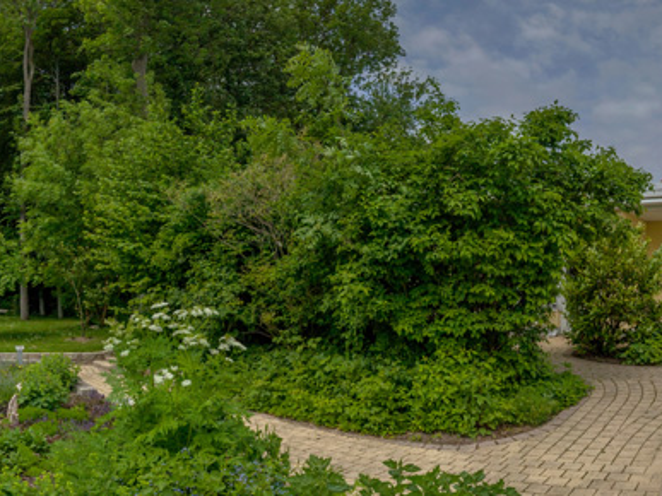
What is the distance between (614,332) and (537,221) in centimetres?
580

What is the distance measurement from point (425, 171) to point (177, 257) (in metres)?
5.23

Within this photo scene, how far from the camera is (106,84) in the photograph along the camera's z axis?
29.1 metres

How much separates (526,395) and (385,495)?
6.74 meters

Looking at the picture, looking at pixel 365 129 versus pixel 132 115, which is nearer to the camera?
pixel 132 115

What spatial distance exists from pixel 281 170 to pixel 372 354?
3426 millimetres

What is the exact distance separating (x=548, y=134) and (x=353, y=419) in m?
4.03

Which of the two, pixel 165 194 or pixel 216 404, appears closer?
pixel 216 404

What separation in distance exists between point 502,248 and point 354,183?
1819 mm

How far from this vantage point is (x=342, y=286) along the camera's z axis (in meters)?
11.4

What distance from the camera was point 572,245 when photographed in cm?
1148

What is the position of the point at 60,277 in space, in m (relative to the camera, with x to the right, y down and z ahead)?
(-6.28, 0.70, 21.00)

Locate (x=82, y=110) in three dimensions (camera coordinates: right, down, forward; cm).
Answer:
(-689, -388, 2522)

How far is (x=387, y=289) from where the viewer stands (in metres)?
11.5

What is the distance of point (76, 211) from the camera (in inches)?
857

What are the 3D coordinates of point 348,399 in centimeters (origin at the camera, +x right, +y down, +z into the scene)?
(17, 172, 1075)

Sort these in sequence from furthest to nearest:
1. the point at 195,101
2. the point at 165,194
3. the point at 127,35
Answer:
the point at 127,35
the point at 195,101
the point at 165,194

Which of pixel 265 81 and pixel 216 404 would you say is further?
pixel 265 81

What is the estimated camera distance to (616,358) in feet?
52.0

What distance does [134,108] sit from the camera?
27838 mm

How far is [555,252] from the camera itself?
36.8 ft

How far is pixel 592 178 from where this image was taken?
38.0 ft

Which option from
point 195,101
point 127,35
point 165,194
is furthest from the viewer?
point 127,35
